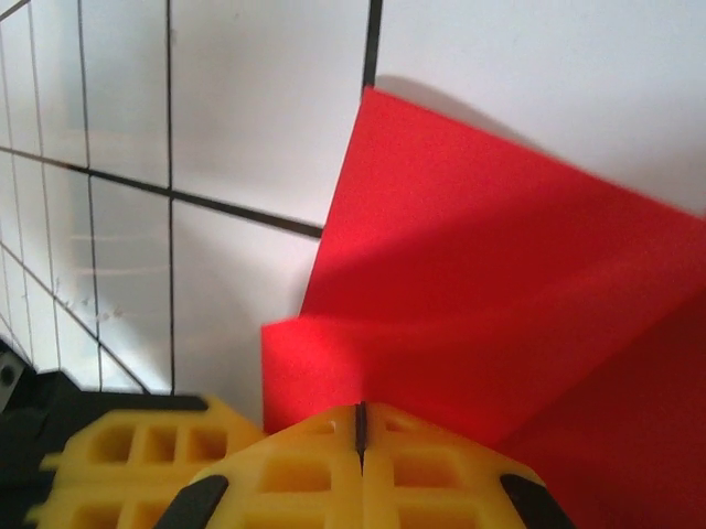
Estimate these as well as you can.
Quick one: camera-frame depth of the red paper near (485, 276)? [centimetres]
8.1 cm.
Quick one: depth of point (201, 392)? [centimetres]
17.4 cm.
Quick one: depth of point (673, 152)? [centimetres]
6.1 cm.
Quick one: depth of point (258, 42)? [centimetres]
12.2 cm.
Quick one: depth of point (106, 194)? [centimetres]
22.1 cm.
